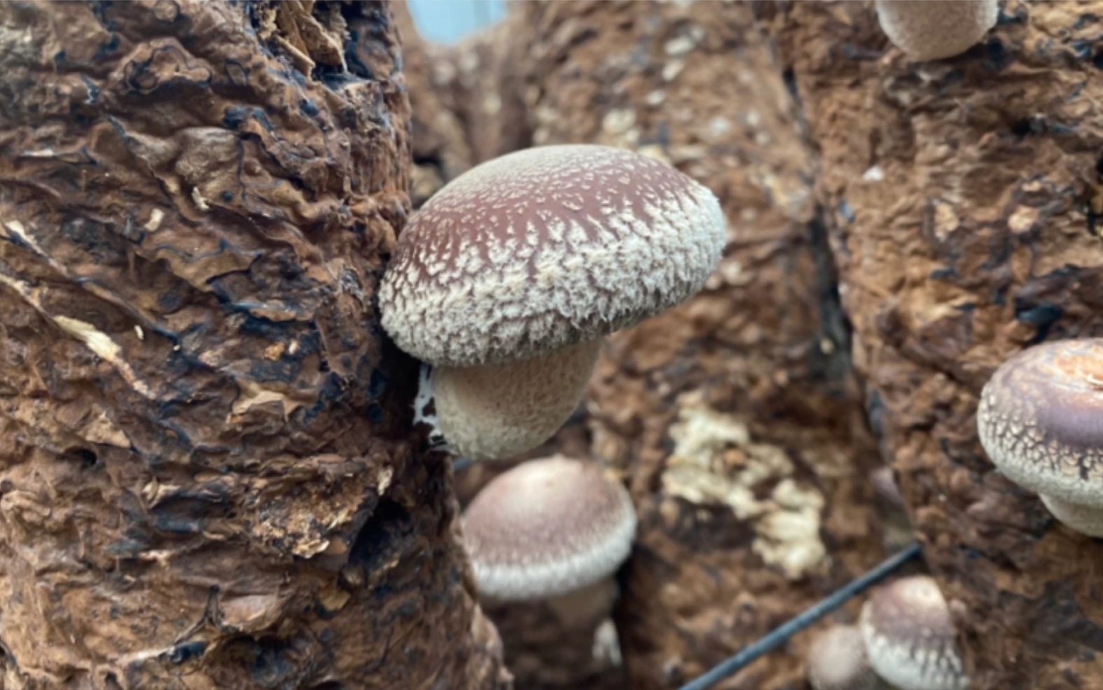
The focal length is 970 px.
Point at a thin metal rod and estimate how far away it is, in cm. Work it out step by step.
Location: (803, 619)
Edge pixels: (682, 688), (918, 546)
Apparent size = √((918 - 682)² + (688 - 546)²) = 275 px
True size ≈ 6.9 cm
Depth = focal length × true size / apparent size = 970 × 6.9 / 275 = 24.3 cm
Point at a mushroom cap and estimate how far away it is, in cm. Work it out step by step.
Location: (548, 254)
Edge pixels: (379, 300), (717, 204)
Apparent size = √((717 - 379)² + (300 - 204)²) = 351 px
True size ≈ 5.8 cm
Depth = focal length × true size / apparent size = 970 × 5.8 / 351 = 16.0 cm
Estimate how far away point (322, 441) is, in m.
0.167
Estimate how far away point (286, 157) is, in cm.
15.6
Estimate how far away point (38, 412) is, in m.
0.159
